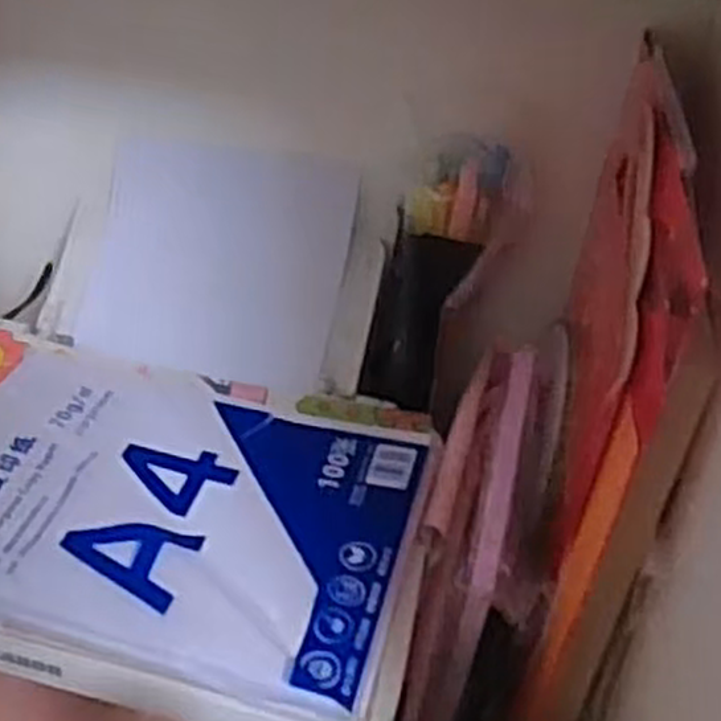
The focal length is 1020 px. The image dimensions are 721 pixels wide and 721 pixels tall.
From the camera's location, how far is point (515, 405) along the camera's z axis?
67.9 cm

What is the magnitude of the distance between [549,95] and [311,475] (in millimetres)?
329

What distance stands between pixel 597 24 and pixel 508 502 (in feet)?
1.138

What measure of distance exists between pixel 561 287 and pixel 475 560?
0.282m

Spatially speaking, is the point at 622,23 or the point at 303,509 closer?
the point at 303,509

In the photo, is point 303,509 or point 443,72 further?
point 443,72

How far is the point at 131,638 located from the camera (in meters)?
0.564

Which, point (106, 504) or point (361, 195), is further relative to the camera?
point (361, 195)

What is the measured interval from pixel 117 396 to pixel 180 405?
4.5cm

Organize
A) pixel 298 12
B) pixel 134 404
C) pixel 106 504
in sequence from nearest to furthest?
1. pixel 106 504
2. pixel 134 404
3. pixel 298 12

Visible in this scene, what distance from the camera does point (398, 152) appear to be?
808 mm

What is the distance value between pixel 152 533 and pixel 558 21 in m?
0.452

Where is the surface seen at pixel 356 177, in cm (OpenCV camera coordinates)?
(-0.3, -14.9, 82.6)

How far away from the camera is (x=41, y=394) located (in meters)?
0.708

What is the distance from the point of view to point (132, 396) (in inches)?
27.96

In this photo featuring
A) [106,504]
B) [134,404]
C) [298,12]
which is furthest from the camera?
[298,12]

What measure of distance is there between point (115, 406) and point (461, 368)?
0.278 metres

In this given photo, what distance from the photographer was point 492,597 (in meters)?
0.573

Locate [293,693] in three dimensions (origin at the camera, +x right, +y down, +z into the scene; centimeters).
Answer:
(-3.5, 17.1, 54.2)

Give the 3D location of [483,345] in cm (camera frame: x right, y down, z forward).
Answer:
(9.7, -1.2, 82.0)

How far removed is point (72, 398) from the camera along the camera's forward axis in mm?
702

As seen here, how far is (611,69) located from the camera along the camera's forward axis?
73.0 cm

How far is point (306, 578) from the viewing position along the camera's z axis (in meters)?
0.596
